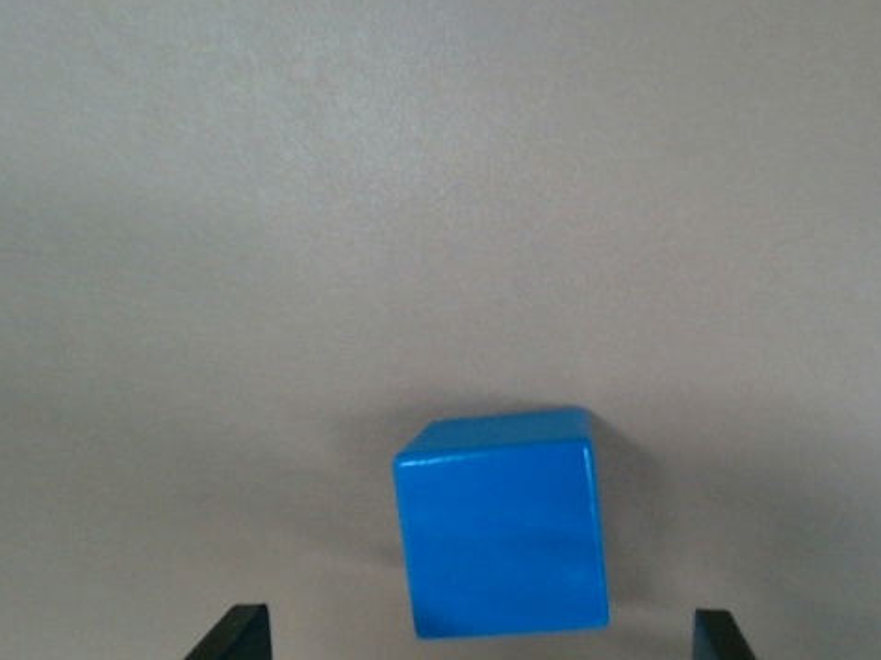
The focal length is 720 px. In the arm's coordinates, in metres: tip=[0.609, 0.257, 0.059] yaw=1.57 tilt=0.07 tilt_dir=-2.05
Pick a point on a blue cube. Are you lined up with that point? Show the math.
Blue cube: pixel (503, 521)
Spot straight below the gripper: (496, 599)
Error right in the image ≈ 0.003 m
Error up in the image ≈ 0.020 m
Image right, in the arm's axes = (cos(yaw), sin(yaw)) = (cos(1.57), sin(1.57)) = (0.001, 1.000)
Image up, in the arm's axes = (-sin(yaw), cos(yaw)) = (-1.000, 0.001)
Move = error right * image right + error up * image up = 0.003 * (0.001, 1.000) + 0.020 * (-1.000, 0.001) = (-0.020, 0.003) m
New position = tip + move = (0.609, 0.257) + (-0.020, 0.003) = (0.589, 0.260) m
Length of the move = sqrt((-0.020)^2 + 0.003^2) = 0.02022 m
Lined up (within 0.02 m)? 0.02022 >= 0.02, so no
